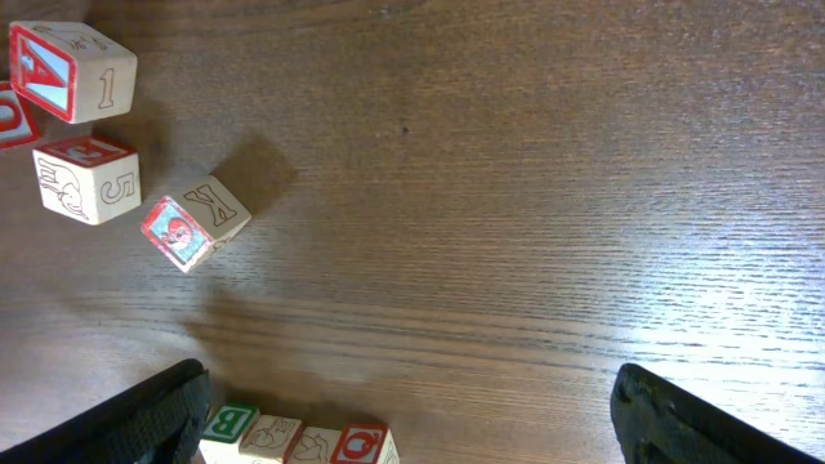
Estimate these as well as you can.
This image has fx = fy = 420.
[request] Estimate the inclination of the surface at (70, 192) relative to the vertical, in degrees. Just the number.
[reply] 89
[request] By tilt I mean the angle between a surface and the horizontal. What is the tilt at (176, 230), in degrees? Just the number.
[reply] 0
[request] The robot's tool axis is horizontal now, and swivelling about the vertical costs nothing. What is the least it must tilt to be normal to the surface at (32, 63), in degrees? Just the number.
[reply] 88
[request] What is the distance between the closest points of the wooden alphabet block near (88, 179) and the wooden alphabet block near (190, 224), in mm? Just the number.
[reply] 25
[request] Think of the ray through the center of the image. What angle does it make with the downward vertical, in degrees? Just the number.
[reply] 29
